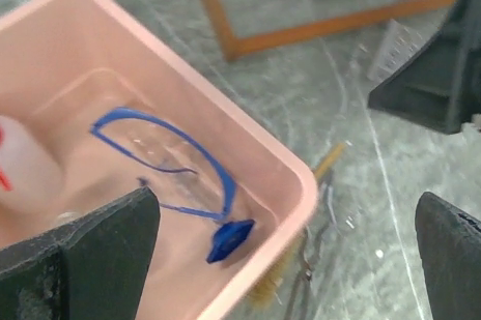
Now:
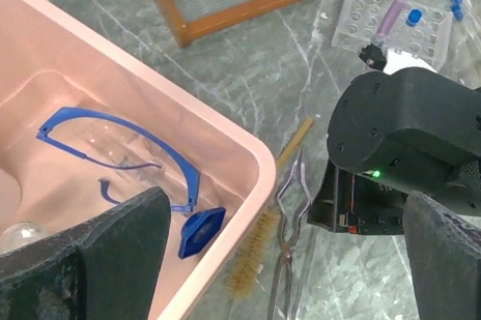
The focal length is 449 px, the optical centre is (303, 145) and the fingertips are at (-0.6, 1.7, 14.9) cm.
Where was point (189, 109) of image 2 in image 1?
[232, 118]
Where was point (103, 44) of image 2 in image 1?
[160, 48]
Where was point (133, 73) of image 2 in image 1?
[184, 78]
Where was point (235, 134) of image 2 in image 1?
[274, 147]
